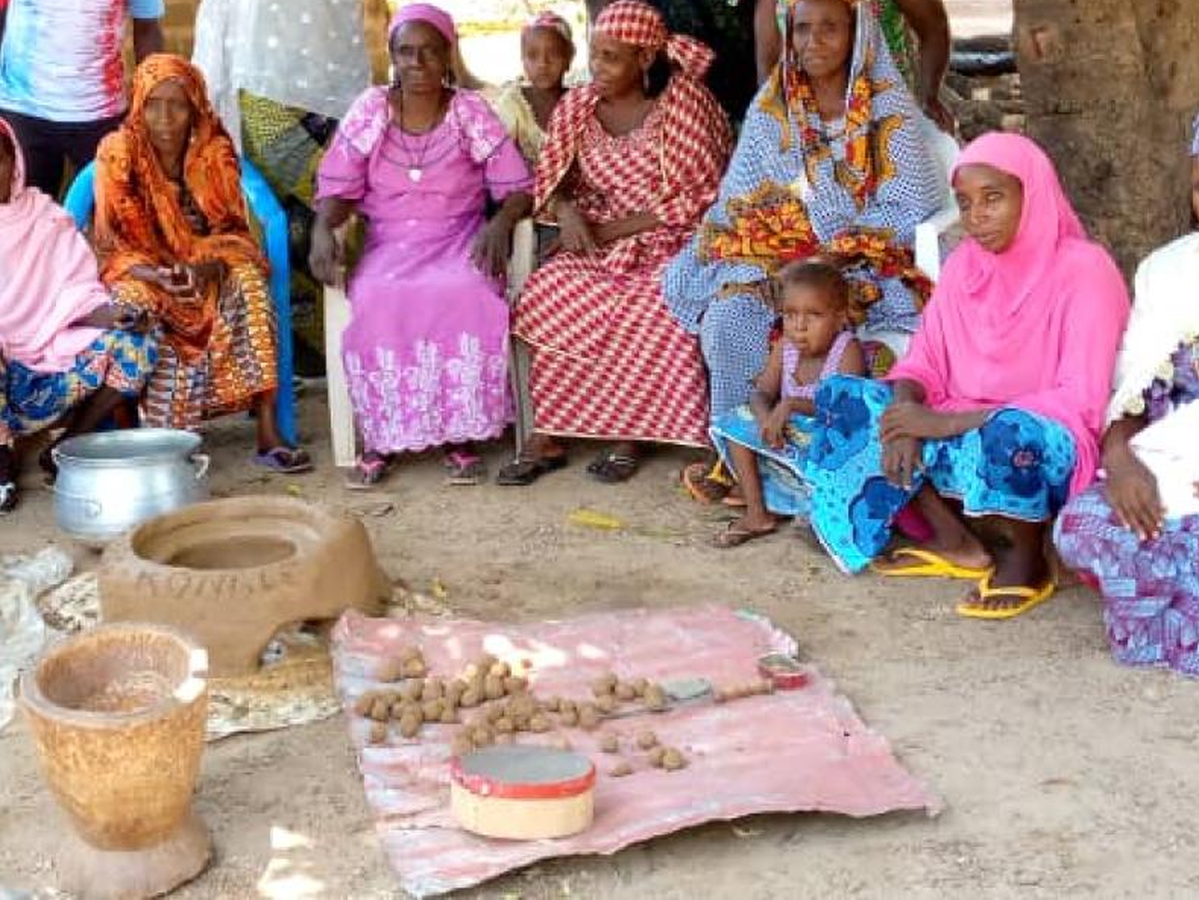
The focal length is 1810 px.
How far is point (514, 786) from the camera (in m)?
3.238
